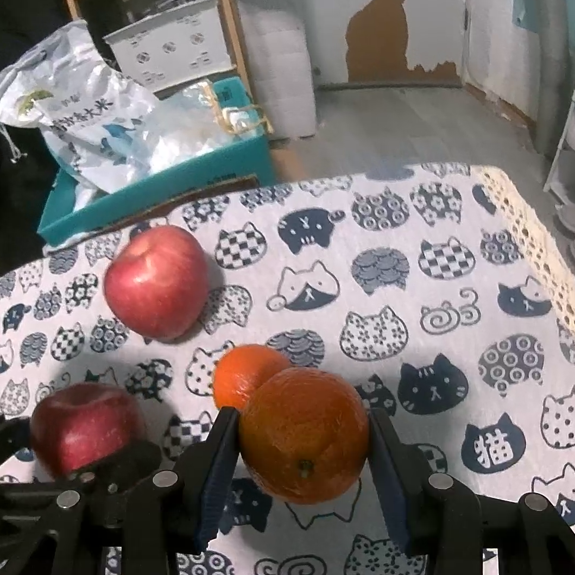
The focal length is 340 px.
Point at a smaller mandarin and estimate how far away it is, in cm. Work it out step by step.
Pixel: (242, 376)
Opposite edges: (214, 400), (270, 348)
Apparent size = sqrt((270 - 214)**2 + (400 - 348)**2) = 76 px
Physical size ~ 4.0 cm
Distance = focal length * physical size / apparent size = 340 * 4.0 / 76 = 17.9 cm
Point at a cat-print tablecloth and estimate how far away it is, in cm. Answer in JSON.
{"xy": [479, 286], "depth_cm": 19.6}
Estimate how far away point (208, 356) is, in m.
0.22
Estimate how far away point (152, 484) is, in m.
0.07
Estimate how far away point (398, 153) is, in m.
0.88
